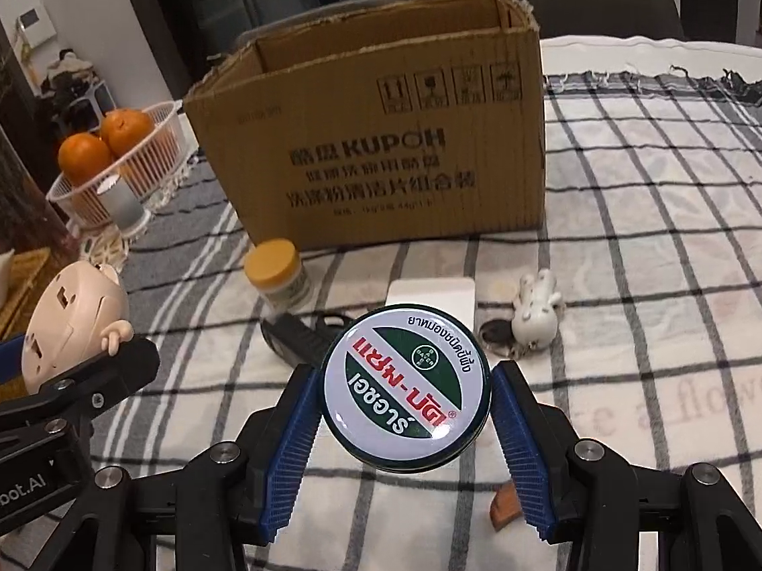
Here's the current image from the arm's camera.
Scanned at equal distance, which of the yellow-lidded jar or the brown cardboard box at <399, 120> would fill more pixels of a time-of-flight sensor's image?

The brown cardboard box

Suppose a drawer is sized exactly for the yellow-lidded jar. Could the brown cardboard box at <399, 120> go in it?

No

